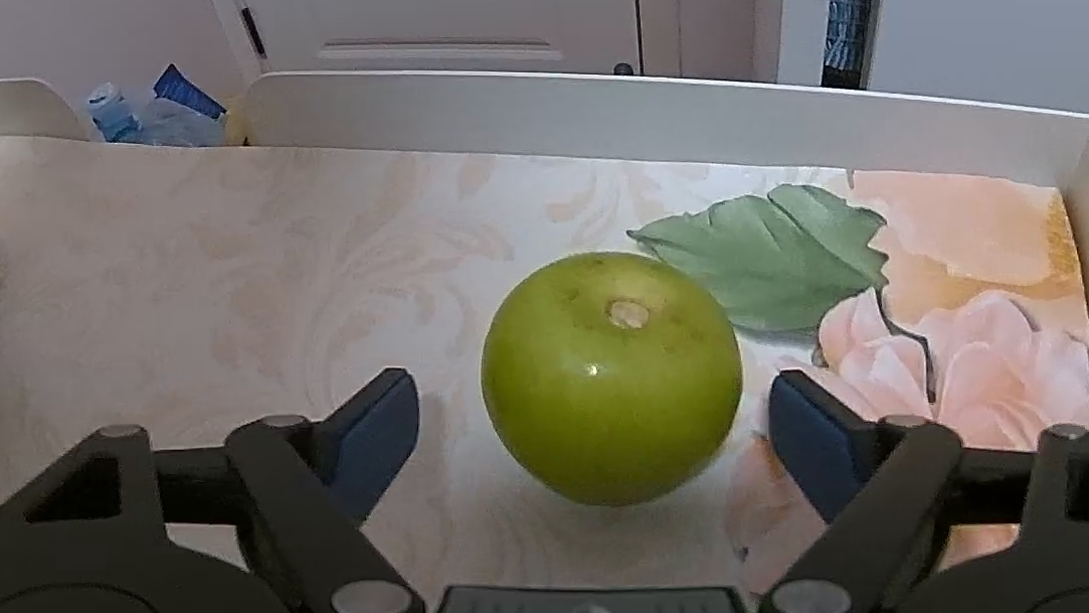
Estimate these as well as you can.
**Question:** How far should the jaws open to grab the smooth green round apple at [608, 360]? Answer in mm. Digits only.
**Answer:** 52

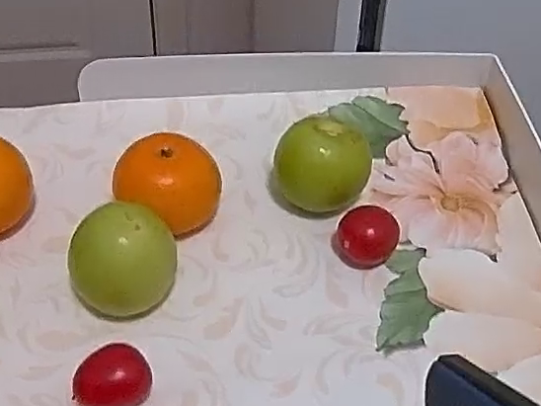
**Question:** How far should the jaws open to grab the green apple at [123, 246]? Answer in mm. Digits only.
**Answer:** 53

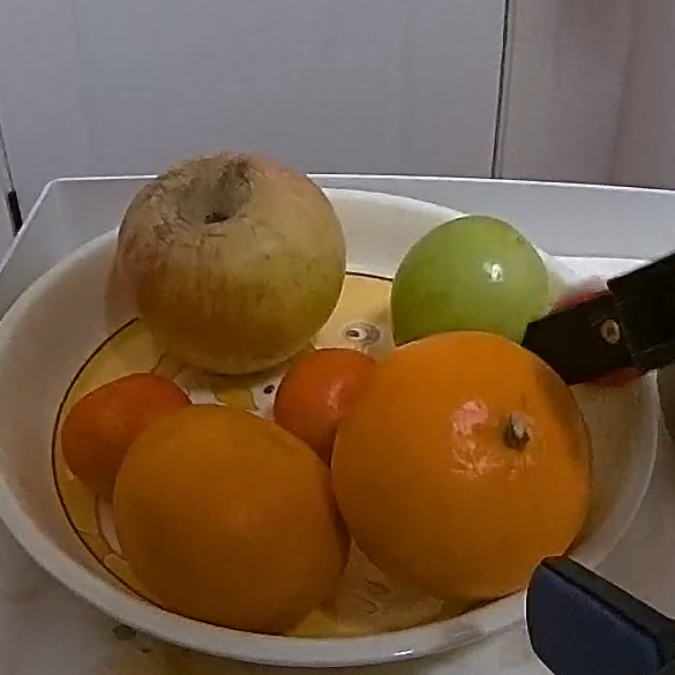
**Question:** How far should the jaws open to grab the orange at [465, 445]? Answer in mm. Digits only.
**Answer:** 59

